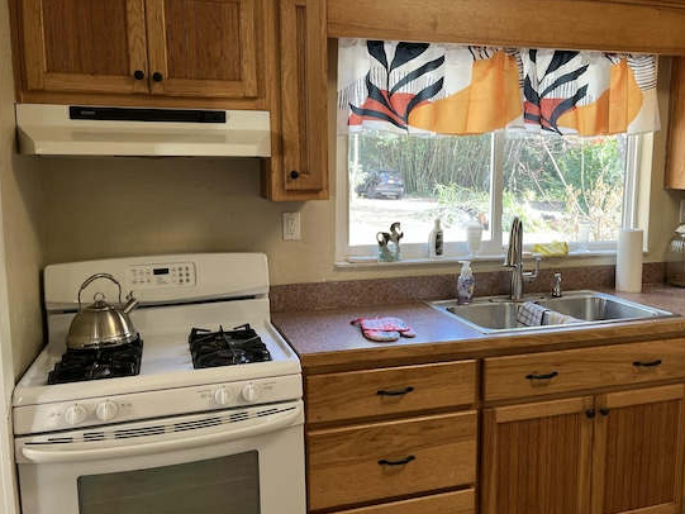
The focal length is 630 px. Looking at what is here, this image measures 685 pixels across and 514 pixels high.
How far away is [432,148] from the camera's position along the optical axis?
2640 millimetres

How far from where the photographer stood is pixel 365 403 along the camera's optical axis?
1.95 meters

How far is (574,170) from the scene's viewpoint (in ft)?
9.31

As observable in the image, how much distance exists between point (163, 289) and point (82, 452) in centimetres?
71

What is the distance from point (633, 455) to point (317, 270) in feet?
4.46

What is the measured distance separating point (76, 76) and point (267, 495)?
1.36 meters

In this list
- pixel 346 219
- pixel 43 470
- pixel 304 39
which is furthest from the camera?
pixel 346 219

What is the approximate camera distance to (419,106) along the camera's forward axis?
2.47 m

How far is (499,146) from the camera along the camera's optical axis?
2.69m

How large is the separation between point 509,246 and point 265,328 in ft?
3.42

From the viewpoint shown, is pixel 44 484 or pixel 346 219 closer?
pixel 44 484

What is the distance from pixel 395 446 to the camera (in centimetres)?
199

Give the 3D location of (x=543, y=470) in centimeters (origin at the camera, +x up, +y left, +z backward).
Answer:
(-74, -70, -217)

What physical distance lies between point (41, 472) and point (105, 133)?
95 cm

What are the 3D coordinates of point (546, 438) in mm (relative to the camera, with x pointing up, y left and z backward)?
(-626, -702, -2151)

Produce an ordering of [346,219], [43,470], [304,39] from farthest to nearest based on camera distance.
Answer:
[346,219]
[304,39]
[43,470]

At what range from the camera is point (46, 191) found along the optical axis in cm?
220

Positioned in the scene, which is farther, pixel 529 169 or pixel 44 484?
pixel 529 169

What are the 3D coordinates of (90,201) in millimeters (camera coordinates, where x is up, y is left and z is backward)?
(193, 882, -2248)

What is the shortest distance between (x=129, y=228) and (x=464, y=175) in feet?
4.49

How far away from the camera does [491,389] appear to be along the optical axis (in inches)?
81.0

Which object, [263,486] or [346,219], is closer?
[263,486]

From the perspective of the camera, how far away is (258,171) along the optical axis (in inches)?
93.7
